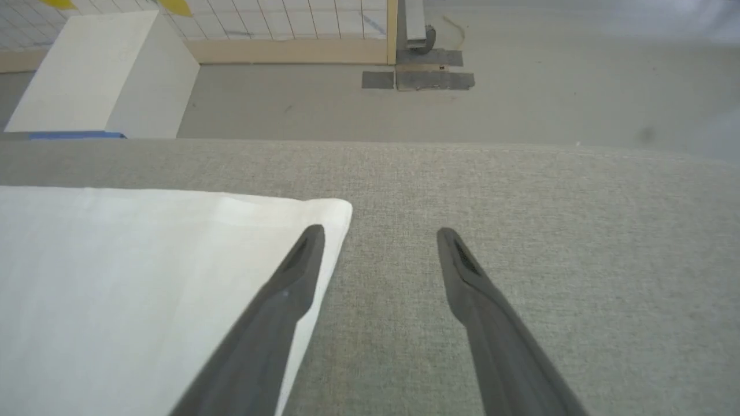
Does the spot at (556, 151) appear closer to the camera than the spot at (252, 238) in this picture? Answer yes or no.
no
Distance between the spot at (458, 174) and the spot at (409, 168) please
Looks like 31 millimetres.
What's the depth of the spot at (409, 168) in this frame?
Around 180 millimetres.
How far is the spot at (252, 238) to the spot at (572, 151)?
I'd say 213 millimetres.
From where this photo was taken, how far away is the spot at (572, 151)?
It's about 191 millimetres away.
Give the 3D distance separating the spot at (556, 151) and the spot at (111, 353).
Just about 281 millimetres.
the spot at (129, 170) or the spot at (111, 353) nearer to camera
the spot at (111, 353)
What distance separates the spot at (458, 174) from the camera?
177 millimetres.
